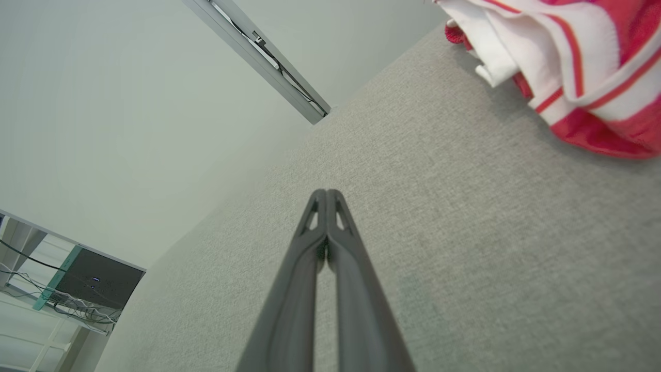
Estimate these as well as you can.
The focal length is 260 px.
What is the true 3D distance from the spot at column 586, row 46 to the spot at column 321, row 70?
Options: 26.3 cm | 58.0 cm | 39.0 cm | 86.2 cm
58.0 cm

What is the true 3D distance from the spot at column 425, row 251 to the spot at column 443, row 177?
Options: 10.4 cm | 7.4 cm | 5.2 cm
5.2 cm

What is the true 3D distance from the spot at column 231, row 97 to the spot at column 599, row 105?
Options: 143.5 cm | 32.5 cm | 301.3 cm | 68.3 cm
68.3 cm

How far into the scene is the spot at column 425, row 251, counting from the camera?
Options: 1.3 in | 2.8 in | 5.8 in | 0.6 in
5.8 in

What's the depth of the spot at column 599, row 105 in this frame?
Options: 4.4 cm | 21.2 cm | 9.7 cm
9.7 cm

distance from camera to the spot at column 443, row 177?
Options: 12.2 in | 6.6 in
6.6 in

